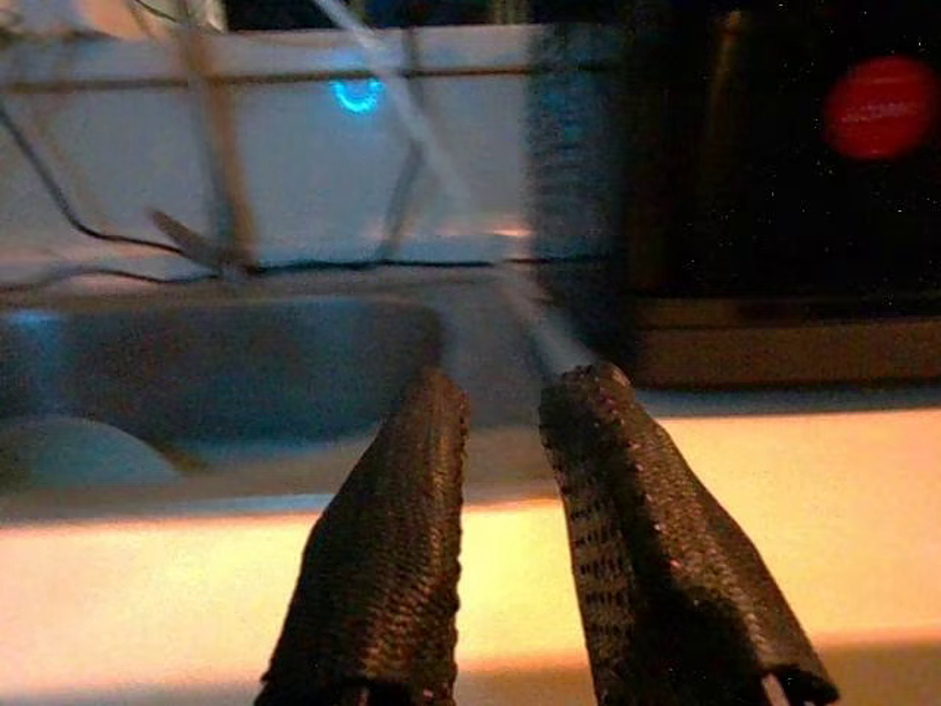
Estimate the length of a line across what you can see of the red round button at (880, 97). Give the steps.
True span ~ 4.1 cm
Opposite edges: (880, 58), (880, 159)
Apparent span = 159 - 58 = 101 px
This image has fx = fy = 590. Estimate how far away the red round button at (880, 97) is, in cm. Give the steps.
Distance = focal length * true span / apparent span = 590 * 4.1 / 101 = 24.0 cm
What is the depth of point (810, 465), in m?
0.222
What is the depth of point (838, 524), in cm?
18.7
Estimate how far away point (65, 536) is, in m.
0.194
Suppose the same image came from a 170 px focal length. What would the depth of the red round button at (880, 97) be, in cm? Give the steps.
Distance = focal length * true span / apparent span = 170 * 4.1 / 101 = 6.9 cm
